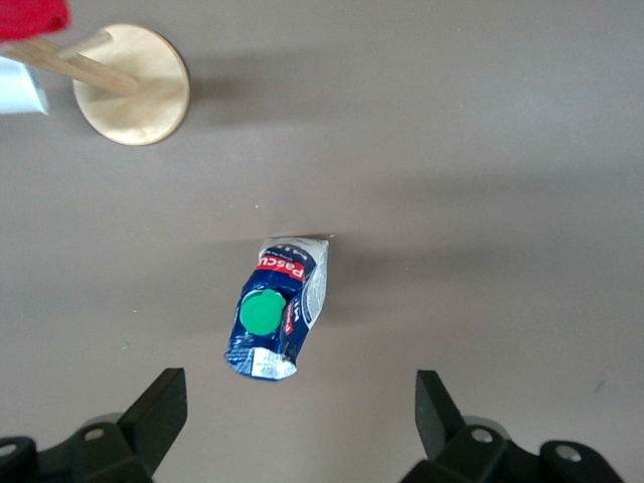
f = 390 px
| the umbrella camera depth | Not in frame. |
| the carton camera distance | 29.1 centimeters. |
